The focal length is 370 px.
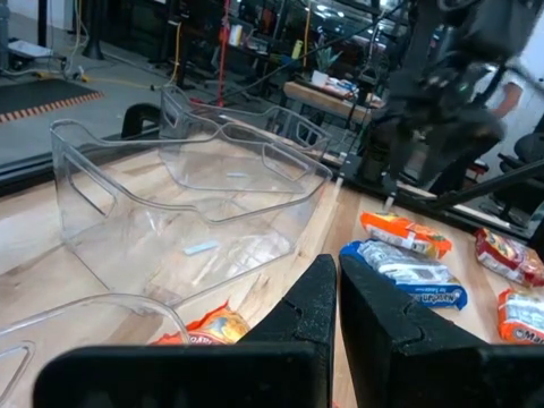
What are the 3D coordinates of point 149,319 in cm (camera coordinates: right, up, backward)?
(-10.2, -9.7, -31.6)

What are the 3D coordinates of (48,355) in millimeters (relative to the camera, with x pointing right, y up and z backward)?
(-154, -105, -265)

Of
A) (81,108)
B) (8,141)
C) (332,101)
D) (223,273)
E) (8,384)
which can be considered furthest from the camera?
(81,108)

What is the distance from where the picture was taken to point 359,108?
2207 mm

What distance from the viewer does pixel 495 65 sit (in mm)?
393

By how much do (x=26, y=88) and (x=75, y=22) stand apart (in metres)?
2.147

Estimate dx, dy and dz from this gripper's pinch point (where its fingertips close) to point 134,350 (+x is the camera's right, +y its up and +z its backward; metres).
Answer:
(-0.033, 0.006, 0.072)

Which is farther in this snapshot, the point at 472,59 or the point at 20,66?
the point at 20,66

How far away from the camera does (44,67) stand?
15.091ft

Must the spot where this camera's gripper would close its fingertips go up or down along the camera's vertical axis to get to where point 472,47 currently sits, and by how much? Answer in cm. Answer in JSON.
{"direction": "up", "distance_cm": 19.5}

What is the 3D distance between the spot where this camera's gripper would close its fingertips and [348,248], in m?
0.396

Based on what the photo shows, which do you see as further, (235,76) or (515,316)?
(235,76)

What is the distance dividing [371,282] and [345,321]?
15 millimetres

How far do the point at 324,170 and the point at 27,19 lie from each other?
5.751 meters

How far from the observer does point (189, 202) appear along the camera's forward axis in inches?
20.67

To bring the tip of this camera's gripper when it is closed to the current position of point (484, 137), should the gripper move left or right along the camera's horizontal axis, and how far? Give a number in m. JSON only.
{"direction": "right", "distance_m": 0.222}

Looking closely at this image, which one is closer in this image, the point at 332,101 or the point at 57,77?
the point at 332,101

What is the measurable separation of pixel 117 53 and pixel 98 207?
6.397 m

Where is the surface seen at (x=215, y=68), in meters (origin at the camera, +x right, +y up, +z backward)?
(-0.784, 1.924, -5.299)

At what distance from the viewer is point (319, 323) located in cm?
6.4

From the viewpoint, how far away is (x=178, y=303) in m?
0.341

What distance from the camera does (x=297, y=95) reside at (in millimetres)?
2361

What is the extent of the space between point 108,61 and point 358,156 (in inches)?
237.81

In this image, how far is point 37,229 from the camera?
1.256 feet

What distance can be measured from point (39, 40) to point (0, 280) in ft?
19.158

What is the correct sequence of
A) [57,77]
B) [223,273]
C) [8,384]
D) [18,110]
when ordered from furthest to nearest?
[57,77], [18,110], [223,273], [8,384]

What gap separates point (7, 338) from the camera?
269mm
